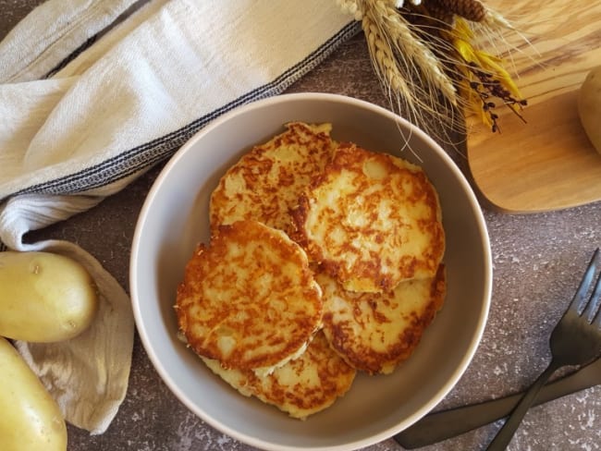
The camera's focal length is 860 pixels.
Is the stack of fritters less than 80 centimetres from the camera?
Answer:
yes
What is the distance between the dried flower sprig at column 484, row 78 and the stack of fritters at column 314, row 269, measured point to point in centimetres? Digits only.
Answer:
14.5
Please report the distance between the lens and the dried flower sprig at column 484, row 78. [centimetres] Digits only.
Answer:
48.7
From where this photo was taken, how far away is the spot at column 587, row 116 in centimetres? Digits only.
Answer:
48.9
